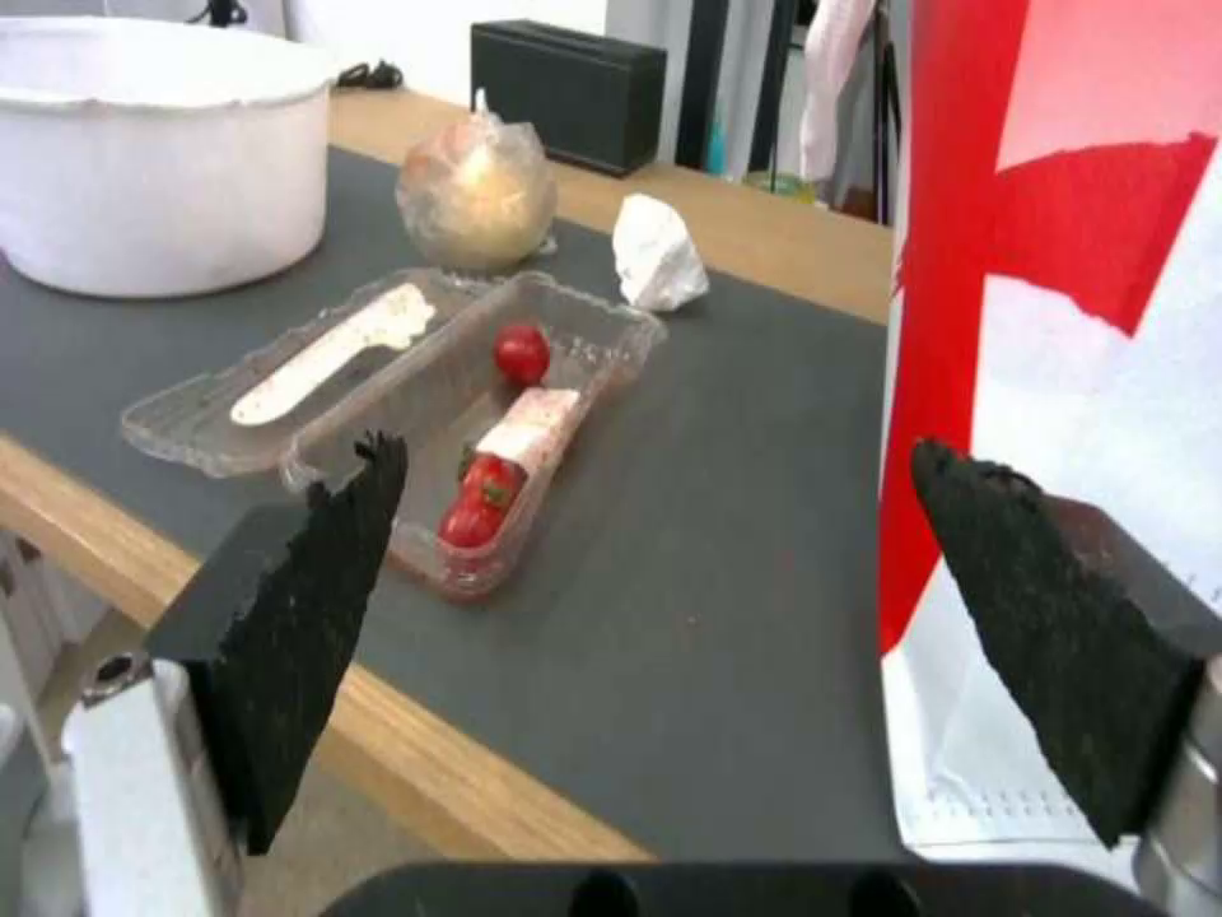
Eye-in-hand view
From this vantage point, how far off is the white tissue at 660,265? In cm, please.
approx. 42.4 cm

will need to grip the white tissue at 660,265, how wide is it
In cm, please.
approx. 5.4 cm

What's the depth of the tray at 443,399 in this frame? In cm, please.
approx. 32.6 cm

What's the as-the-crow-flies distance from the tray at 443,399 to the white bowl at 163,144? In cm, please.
approx. 19.0 cm

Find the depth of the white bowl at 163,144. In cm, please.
approx. 33.5 cm

